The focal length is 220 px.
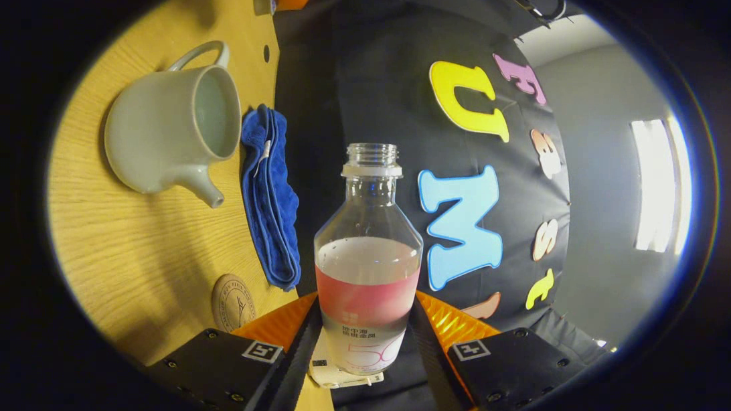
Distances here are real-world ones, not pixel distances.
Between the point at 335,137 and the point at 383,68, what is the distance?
1.030ft

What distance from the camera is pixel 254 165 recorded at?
0.952 ft

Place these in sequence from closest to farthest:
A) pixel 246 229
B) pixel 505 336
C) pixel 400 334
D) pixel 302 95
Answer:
pixel 505 336
pixel 400 334
pixel 246 229
pixel 302 95

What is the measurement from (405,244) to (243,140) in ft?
1.019

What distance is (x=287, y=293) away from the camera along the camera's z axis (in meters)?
0.383

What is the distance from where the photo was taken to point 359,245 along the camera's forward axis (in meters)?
0.095

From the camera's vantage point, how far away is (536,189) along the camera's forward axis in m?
0.689

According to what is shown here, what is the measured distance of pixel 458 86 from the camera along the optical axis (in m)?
0.598

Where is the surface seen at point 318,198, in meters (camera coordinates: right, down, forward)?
(-0.114, -0.019, 0.514)

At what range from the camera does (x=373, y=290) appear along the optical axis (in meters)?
0.092

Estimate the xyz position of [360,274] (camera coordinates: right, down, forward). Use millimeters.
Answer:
(-2, 35, 92)

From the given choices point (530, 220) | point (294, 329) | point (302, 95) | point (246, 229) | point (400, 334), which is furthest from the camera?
point (530, 220)

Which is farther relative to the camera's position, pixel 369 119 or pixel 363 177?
pixel 369 119

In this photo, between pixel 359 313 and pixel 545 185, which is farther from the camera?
pixel 545 185

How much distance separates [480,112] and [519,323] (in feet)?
3.548

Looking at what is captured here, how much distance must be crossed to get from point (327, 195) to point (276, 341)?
455mm

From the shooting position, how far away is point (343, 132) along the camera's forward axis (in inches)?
20.73

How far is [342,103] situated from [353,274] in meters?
0.555

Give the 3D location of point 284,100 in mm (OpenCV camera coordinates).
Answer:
(-224, -330, 504)

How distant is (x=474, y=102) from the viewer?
2.010ft

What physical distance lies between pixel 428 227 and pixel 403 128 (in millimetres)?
311

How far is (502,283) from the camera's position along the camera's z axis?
63.2 centimetres
